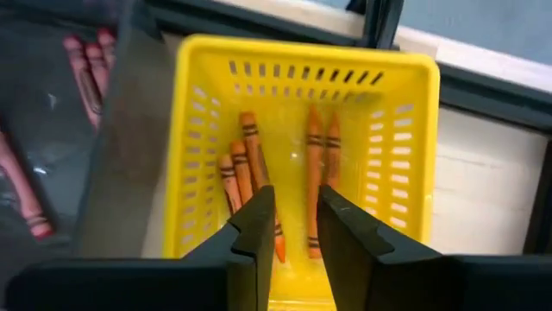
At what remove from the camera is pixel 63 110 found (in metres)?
0.171

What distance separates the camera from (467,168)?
175mm

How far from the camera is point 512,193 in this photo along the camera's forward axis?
17.5 centimetres

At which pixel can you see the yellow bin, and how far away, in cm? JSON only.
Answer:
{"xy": [300, 148], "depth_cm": 17.2}

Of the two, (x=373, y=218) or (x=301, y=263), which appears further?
(x=301, y=263)

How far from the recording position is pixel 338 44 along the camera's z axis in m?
0.162

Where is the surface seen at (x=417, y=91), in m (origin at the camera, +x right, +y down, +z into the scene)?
(0.066, -0.029, 0.130)

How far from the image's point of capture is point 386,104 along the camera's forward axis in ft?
0.499

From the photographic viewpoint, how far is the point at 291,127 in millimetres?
172

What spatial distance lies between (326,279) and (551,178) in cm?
15.0

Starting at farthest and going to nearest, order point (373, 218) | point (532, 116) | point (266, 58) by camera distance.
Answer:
point (532, 116) → point (266, 58) → point (373, 218)

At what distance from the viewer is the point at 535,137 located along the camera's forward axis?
0.176 meters

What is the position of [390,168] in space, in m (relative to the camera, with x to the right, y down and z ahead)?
(0.062, 0.008, 0.149)

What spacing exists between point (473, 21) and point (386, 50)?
0.284ft

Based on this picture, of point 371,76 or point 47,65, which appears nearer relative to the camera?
point 371,76

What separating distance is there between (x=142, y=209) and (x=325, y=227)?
0.112 m

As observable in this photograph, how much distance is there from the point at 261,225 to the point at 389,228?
3.3 centimetres

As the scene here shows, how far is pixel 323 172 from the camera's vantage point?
0.171 meters
